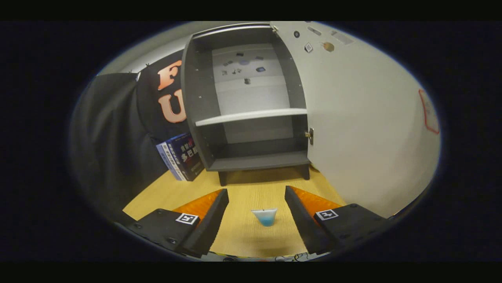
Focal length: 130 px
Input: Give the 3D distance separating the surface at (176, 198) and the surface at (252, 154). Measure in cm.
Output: 40.6 cm.
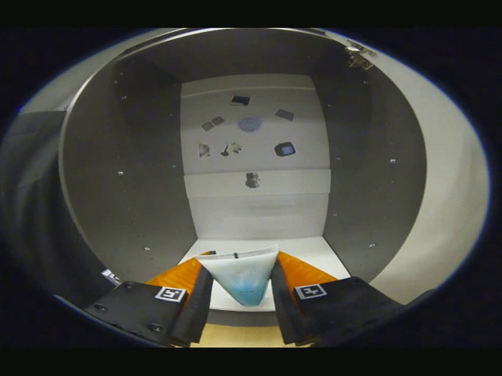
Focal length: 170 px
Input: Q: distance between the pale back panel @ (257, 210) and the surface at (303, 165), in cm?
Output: 17.3 cm.
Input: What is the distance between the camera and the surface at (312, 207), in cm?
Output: 42.3 cm.
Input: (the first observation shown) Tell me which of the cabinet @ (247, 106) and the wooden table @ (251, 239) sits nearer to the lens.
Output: The wooden table.
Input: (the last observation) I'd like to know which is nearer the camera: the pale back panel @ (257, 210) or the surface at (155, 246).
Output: The surface at (155, 246).
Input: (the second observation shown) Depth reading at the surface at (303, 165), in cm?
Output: 40.5 cm.
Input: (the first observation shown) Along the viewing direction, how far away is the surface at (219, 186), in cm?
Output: 49.5 cm.
